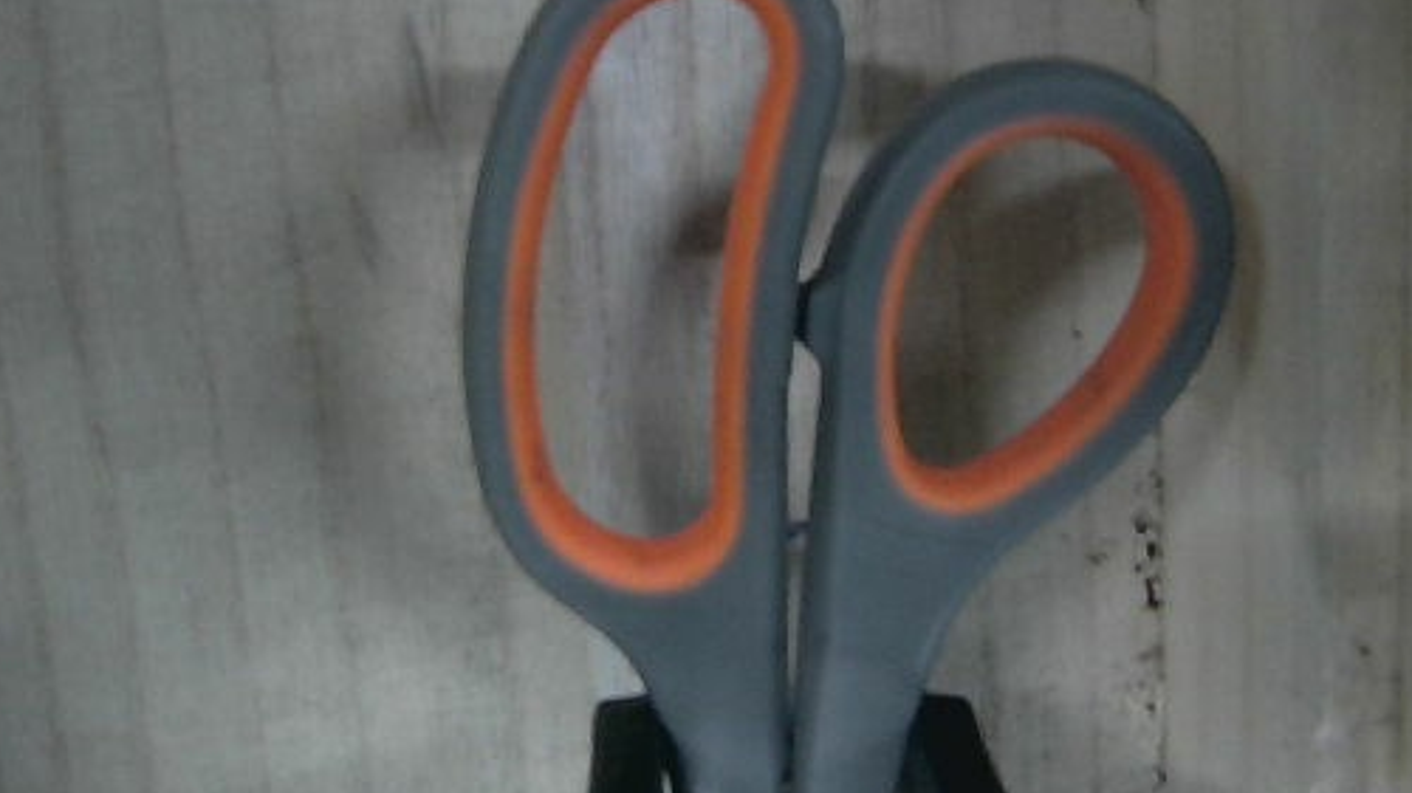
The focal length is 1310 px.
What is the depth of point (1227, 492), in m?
0.161
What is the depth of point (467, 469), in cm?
16.8
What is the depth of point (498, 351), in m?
0.141
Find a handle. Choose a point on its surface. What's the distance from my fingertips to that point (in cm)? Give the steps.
Where the fingertips would meet: at (779, 780), depth ≈ 16.0 cm
Handle: at (687, 602), depth ≈ 13.7 cm
Forward = object depth - fingertip depth = 13.7 - 16.0 = -2.3 cm
Right of the fingertips ≈ -1.1 cm
Down from the fingertips ≈ -2.7 cm
Total distance = √(forward² + right² + down²) = √((-2.3)² + (-1.1)² + (-2.7)²) = 3.7 cm
